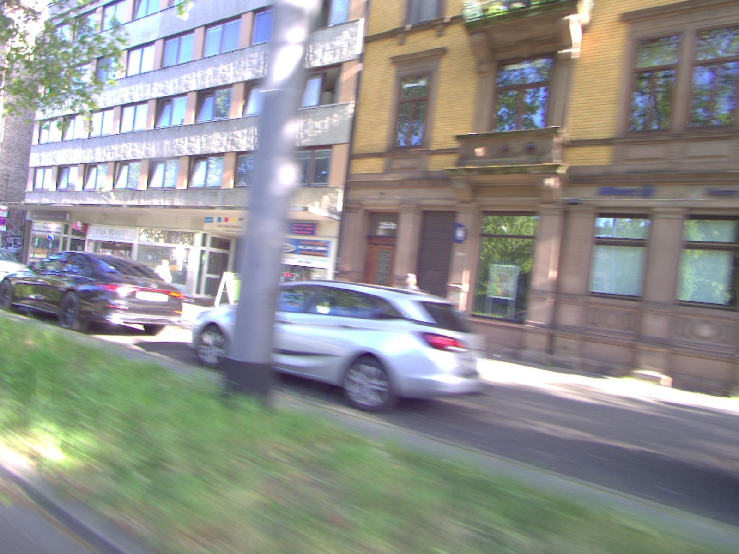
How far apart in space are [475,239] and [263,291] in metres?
9.71

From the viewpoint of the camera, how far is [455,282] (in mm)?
13135

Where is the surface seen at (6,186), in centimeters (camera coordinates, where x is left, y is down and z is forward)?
(2485, -598, 3068)

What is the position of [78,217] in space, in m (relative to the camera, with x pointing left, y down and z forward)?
(15.82, -3.11, 24.44)

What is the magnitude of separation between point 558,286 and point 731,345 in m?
3.73

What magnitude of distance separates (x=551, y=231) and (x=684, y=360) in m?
4.11

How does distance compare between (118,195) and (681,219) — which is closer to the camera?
(681,219)

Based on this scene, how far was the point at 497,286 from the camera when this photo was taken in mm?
13154

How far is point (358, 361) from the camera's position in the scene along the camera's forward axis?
5.73m

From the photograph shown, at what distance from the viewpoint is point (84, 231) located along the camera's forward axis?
77.9 ft

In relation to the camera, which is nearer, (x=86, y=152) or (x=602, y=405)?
(x=602, y=405)

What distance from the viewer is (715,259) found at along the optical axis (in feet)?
35.4

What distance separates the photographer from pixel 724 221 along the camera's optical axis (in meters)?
10.8

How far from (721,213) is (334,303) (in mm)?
9456

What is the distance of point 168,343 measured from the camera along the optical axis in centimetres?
871

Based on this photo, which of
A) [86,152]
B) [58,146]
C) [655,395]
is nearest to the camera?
[655,395]

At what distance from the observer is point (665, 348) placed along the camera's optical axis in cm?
1051

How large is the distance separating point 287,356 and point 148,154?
19137mm

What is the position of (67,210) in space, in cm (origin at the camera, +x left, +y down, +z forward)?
(1570, -333, 2336)

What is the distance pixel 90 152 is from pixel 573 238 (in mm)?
24094

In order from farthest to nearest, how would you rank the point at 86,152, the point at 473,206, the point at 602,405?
the point at 86,152
the point at 473,206
the point at 602,405

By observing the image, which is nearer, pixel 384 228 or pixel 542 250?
pixel 542 250

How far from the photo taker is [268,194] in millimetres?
4355
